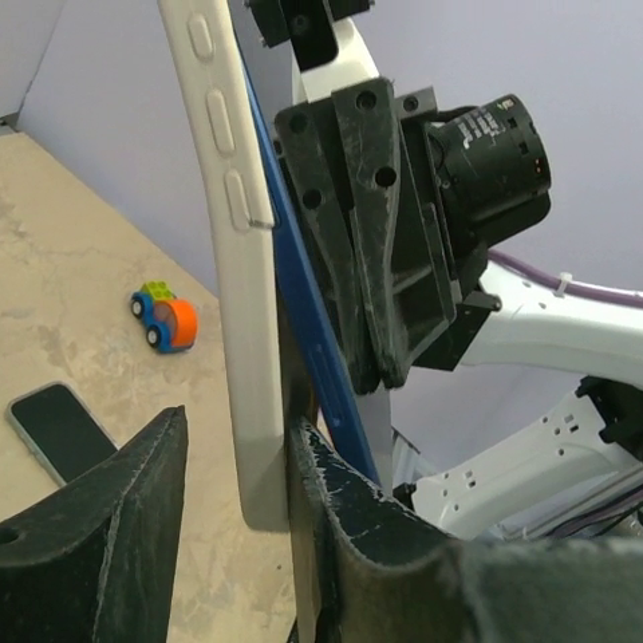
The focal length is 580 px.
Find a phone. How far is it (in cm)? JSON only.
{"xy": [70, 442], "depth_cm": 56.6}
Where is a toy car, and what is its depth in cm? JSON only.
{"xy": [168, 315], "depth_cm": 72.5}
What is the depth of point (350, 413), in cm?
13.3
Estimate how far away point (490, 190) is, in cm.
29.4
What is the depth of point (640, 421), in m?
0.436
